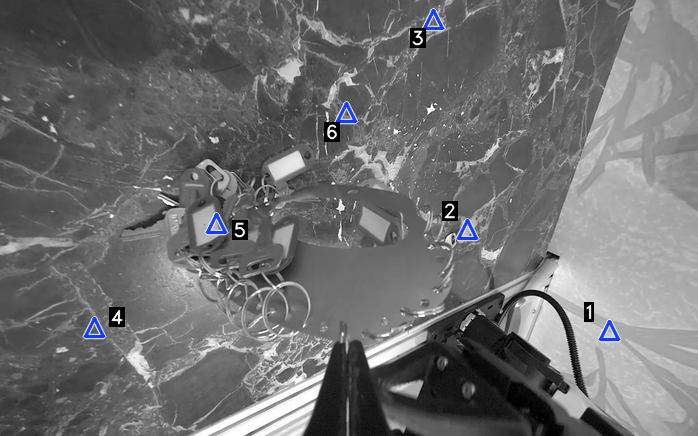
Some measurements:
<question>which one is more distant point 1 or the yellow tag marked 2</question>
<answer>Point 1.</answer>
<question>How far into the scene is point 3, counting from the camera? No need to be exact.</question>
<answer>About 0.24 metres.</answer>
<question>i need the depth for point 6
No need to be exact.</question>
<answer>About 0.23 metres.</answer>
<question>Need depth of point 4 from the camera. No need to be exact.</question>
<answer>About 0.19 metres.</answer>
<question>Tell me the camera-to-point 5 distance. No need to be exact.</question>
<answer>About 0.15 metres.</answer>
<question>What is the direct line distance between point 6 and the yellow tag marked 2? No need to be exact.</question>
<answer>About 0.26 metres.</answer>
